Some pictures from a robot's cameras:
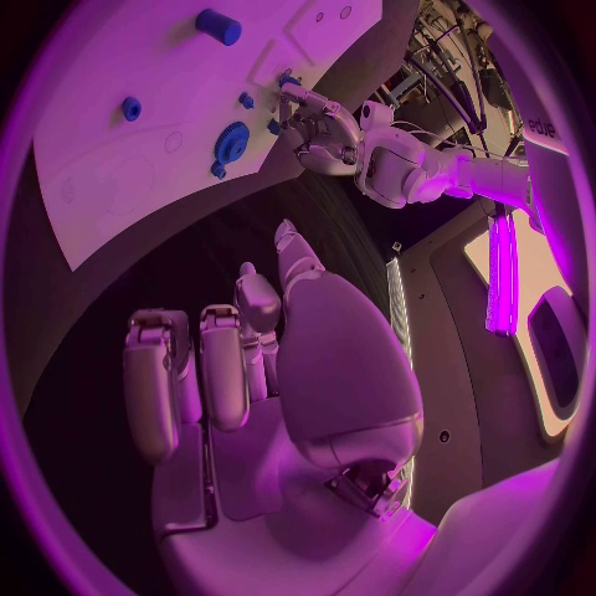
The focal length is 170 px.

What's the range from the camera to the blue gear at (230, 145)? Roughly 0.19 m.
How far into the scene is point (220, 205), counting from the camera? About 0.35 m from the camera.
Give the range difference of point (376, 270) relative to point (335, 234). Depth difference is 0.65 m.
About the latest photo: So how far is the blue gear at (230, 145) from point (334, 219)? The distance is about 1.64 m.
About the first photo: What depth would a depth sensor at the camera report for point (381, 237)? Maybe 2.37 m.
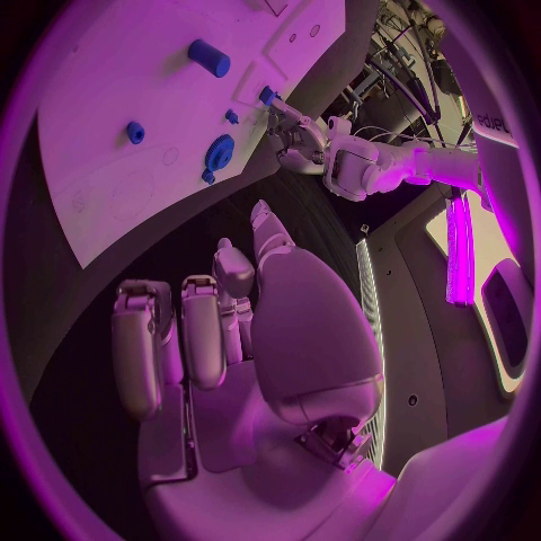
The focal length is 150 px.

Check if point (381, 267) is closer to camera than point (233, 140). nope
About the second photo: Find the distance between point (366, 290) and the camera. 1.77 m from the camera.
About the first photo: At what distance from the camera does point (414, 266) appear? Looks like 2.03 m.
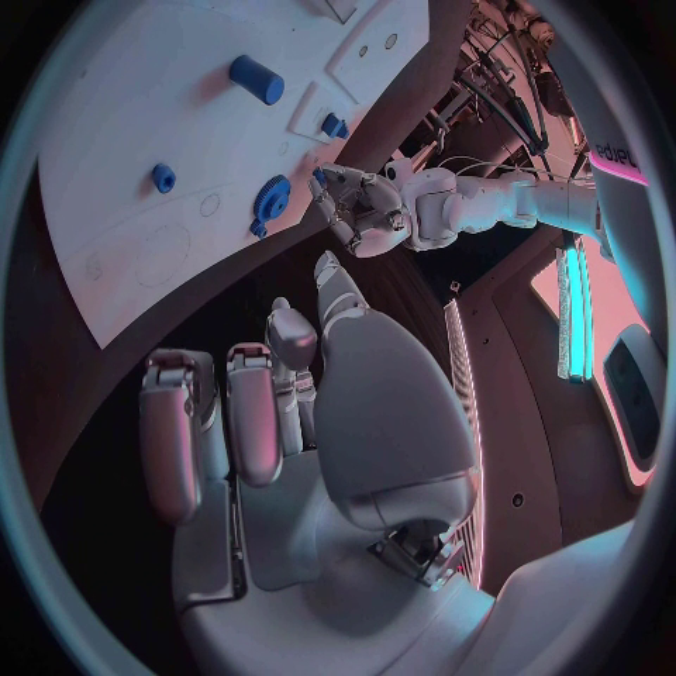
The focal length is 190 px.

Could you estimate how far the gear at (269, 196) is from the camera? About 0.21 m from the camera.
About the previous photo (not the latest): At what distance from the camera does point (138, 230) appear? Roughly 0.19 m.
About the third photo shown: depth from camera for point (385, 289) The depth is 1.48 m.
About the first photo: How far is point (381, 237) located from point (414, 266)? Roughly 0.62 m in a straight line.
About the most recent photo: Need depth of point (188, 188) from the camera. Somewhere near 0.11 m.
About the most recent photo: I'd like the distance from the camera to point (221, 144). It's roughly 0.11 m from the lens.
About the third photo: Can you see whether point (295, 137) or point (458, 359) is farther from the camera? That would be point (458, 359).
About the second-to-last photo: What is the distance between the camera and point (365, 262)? It's about 2.08 m away.
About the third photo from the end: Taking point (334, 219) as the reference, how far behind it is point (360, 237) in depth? Something like 0.48 m.
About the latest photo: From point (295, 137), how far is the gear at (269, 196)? Roughly 0.07 m in a straight line.
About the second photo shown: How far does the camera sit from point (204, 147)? It's roughly 0.19 m from the lens.
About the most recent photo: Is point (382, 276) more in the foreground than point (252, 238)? nope
